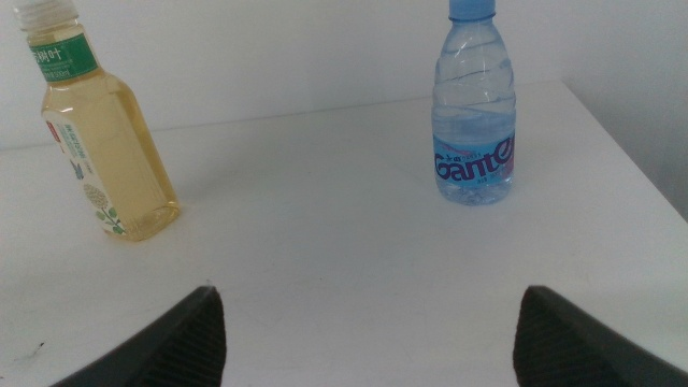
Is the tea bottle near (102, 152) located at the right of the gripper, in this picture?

No

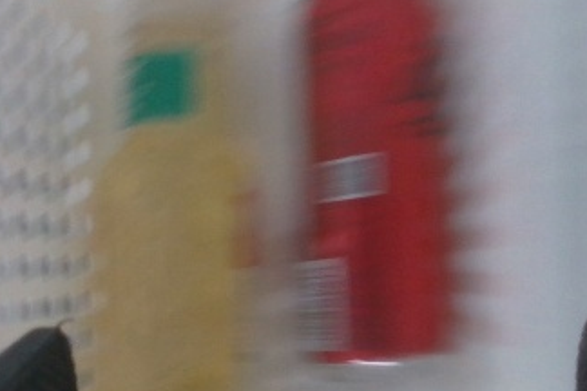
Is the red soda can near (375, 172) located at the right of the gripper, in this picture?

Yes

